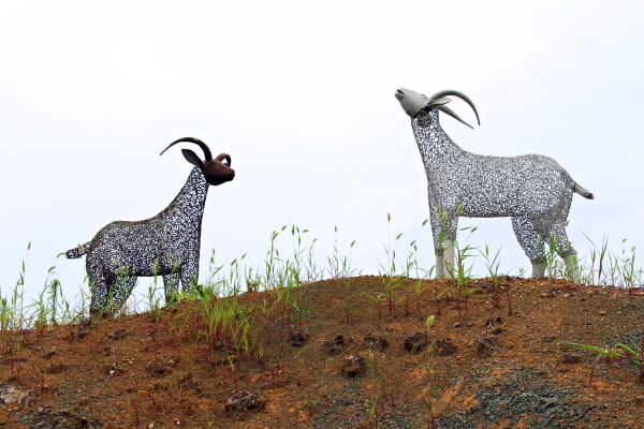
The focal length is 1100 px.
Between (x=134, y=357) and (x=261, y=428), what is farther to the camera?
(x=134, y=357)

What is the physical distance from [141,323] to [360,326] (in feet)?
7.78

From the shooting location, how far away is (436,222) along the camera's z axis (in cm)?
1420

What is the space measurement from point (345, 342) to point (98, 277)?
7.38m

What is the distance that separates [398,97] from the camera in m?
15.2

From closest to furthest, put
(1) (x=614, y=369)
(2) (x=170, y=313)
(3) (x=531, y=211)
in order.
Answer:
(1) (x=614, y=369)
(2) (x=170, y=313)
(3) (x=531, y=211)

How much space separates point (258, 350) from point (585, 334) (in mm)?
2486

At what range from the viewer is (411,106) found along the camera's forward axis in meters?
14.9

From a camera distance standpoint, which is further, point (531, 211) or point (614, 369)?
point (531, 211)

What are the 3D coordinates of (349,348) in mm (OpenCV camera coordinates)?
(197, 959, 7898)

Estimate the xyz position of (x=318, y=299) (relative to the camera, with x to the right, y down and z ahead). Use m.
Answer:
(-0.03, 0.77, 9.89)

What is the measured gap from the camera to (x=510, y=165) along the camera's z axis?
14.5 metres

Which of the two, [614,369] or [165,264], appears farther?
[165,264]

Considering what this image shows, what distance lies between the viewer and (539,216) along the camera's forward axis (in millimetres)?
14297

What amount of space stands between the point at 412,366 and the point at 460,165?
24.7 ft

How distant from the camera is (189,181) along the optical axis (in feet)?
48.7

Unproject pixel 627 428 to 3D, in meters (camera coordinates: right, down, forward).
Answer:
(1.49, 1.05, 5.37)

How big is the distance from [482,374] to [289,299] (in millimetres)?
3261

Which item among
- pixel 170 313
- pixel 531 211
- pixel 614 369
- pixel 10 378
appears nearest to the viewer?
pixel 614 369

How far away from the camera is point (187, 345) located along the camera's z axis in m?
8.72

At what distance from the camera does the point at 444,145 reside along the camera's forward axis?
14727 millimetres

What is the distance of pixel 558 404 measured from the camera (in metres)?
5.91

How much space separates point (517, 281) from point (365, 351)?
9.08ft
